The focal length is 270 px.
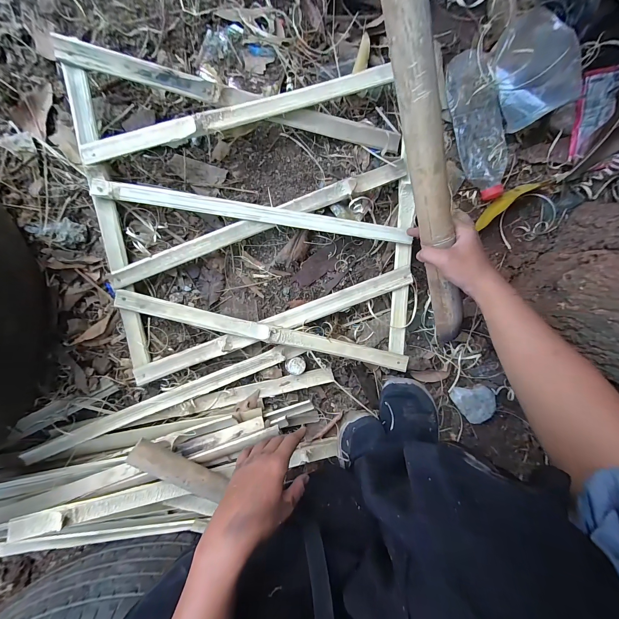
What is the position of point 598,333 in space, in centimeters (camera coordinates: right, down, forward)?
(34.6, 2.9, 32.5)

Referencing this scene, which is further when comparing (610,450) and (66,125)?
(66,125)

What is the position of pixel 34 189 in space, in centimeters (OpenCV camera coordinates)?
(-42.4, -18.4, 41.8)

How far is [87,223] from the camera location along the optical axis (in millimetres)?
438

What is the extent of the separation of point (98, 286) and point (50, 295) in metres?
0.063

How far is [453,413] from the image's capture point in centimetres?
55.1

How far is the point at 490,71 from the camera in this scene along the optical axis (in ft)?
1.409

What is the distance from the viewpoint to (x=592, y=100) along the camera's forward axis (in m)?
0.426

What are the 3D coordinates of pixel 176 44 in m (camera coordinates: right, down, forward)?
(-0.208, -0.415, 0.425)

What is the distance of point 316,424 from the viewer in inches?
21.57

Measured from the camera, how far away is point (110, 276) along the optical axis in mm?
432

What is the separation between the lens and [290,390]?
0.515 metres

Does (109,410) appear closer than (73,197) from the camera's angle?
No

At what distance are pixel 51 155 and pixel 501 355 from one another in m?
0.701

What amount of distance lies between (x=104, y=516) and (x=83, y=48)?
67.2cm

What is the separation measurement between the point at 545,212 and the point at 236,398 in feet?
2.091

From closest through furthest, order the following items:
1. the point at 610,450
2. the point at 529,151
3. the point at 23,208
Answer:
the point at 610,450
the point at 23,208
the point at 529,151

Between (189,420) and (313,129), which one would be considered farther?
(189,420)

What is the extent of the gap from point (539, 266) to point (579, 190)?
0.148 metres

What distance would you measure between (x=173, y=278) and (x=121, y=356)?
16.5 cm

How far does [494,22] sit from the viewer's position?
0.437 m

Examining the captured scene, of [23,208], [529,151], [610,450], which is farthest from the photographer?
[529,151]

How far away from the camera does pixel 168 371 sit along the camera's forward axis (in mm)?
476
